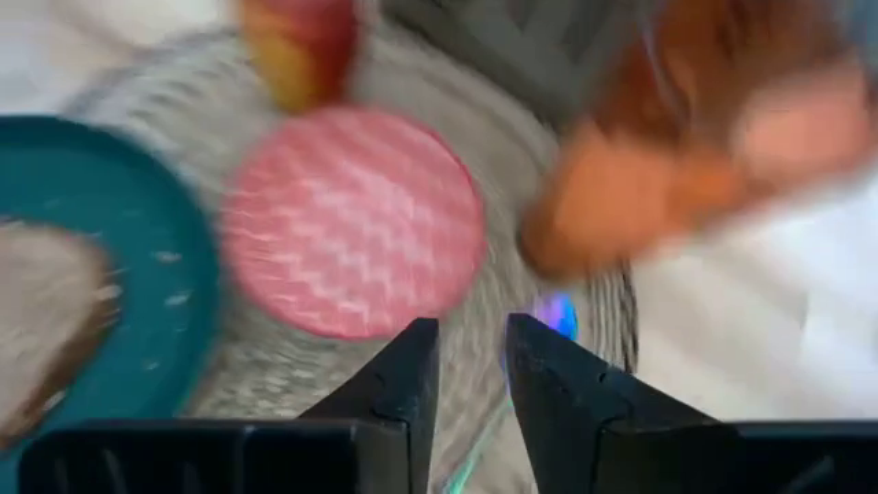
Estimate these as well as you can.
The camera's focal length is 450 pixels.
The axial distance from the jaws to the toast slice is 9.6 cm.
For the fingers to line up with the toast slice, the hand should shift 19.2 cm left.
